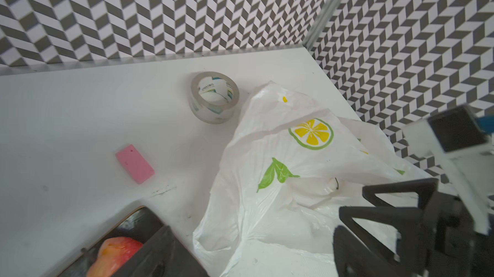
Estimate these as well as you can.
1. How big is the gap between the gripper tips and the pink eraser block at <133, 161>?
It measures 29cm.
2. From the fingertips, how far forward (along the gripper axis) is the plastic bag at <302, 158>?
Approx. 16cm.
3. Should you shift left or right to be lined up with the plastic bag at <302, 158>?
It's right for the plastic bag at <302, 158>.
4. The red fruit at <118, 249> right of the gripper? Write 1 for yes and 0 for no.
0
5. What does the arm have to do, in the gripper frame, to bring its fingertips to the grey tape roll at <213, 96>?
Shift 8cm left, 5cm down and 37cm forward.
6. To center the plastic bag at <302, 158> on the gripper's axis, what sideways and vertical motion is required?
Move 8cm right and 7cm down.
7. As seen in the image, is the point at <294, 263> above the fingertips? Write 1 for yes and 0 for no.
0.
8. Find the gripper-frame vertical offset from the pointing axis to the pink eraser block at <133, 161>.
It's 10cm down.
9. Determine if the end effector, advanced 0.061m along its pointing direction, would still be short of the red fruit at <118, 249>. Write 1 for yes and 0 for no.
1
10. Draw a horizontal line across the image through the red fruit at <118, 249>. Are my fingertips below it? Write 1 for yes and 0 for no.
0.
